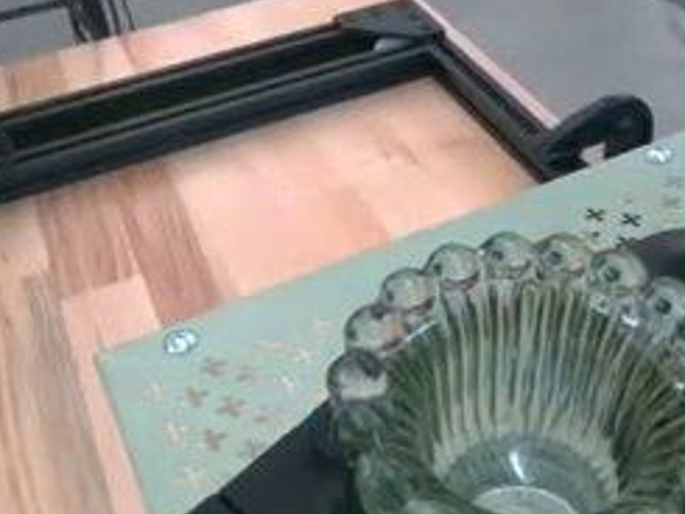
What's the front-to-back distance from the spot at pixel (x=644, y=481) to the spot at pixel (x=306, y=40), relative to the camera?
54 cm behind.
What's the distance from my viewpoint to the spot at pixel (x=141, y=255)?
Somewhere near 50 cm.
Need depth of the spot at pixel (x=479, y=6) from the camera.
Estimated at 243 cm.
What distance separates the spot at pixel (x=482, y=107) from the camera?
56 cm or so.
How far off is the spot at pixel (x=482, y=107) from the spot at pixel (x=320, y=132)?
Estimated: 10 cm.
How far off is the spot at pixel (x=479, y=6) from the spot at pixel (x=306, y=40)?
Approximately 192 cm.
